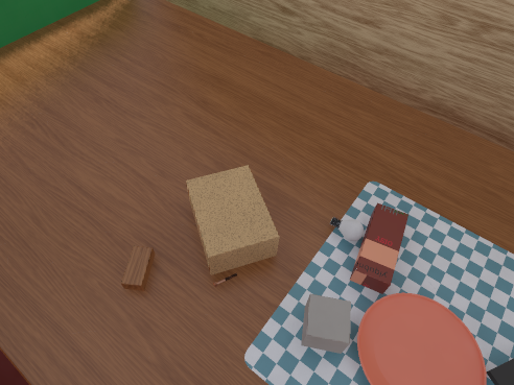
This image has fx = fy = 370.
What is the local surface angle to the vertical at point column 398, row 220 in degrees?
90 degrees
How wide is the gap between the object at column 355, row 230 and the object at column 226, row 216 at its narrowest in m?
0.084 m
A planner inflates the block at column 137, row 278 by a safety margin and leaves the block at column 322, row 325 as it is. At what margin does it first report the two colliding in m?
0.202 m
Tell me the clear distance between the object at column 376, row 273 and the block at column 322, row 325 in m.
0.046 m
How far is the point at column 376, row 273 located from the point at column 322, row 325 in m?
0.102 m
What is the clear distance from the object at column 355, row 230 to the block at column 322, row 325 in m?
0.098 m
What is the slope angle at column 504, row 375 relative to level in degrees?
0 degrees
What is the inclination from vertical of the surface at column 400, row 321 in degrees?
90 degrees
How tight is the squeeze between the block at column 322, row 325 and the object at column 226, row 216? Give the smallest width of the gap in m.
0.077 m
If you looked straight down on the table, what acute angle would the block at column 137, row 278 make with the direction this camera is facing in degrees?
3 degrees
